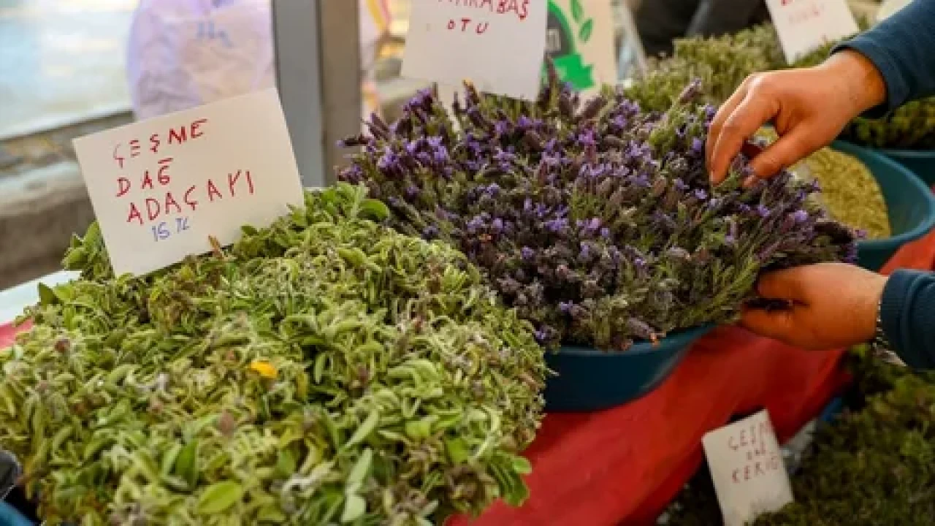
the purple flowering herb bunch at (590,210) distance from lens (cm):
122.1
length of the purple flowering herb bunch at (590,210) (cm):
47.5
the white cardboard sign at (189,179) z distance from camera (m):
1.121
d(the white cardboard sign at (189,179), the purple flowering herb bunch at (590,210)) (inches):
14.0
